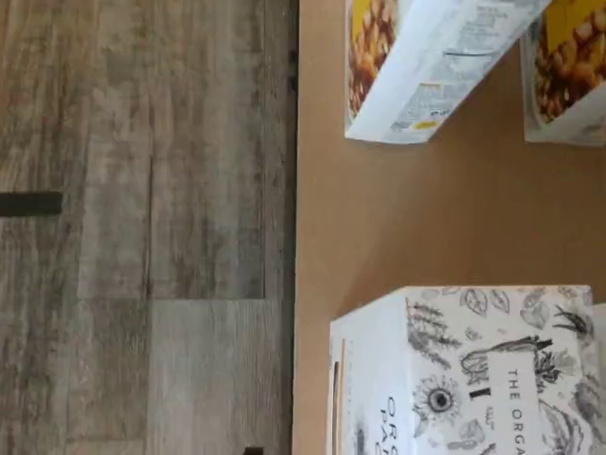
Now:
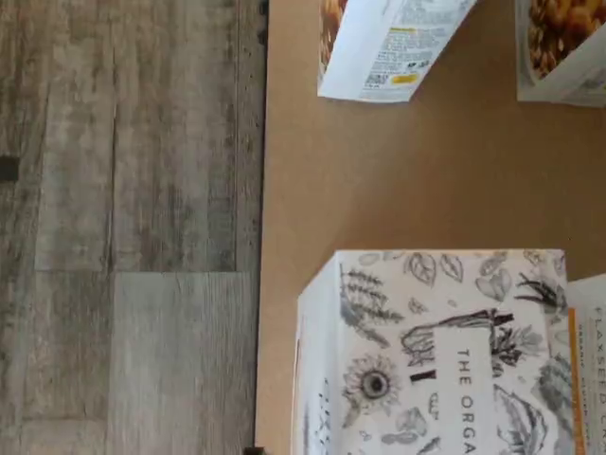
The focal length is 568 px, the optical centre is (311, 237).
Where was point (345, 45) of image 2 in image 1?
[378, 97]
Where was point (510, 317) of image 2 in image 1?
[550, 342]
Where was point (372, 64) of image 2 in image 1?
[399, 113]
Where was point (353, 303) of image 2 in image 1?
[419, 332]
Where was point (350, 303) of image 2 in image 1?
[416, 332]
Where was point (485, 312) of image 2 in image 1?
[529, 338]
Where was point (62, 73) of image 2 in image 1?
[101, 113]
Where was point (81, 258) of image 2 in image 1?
[121, 286]
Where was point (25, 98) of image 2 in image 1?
[67, 136]
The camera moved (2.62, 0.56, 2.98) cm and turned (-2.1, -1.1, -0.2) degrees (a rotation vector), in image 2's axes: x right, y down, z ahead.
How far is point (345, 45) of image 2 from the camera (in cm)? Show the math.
Same point in image 1: (378, 97)
Lens distortion: small
Corrected for the turn = (378, 97) rotated by (2.1, 1.1, 0.2) degrees = (390, 75)
Disparity in x = 390 - 345 = 45 px
Pixels from centre = 390 - 311 = 79 px
Depth = (focal length * move right - pixels from centre * move ahead) / disparity = (568 * 2.62 - 79 * 2.98) / 45 = (1488.16 - 235.42) / 45 = 1252.74 / 45 = 27.8 cm
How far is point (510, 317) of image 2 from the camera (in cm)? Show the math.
Same point in image 1: (550, 342)
Lens distortion: small
Corrected for the turn = (550, 342) rotated by (2.1, 1.1, 0.2) degrees = (561, 322)
Disparity in x = 561 - 510 = 51 px
Pixels from centre = 561 - 311 = 250 px
Depth = (focal length * move right - pixels from centre * move ahead) / disparity = (568 * 2.62 - 250 * 2.98) / 51 = (1488.16 - 745) / 51 = 743.16 / 51 = 14.6 cm
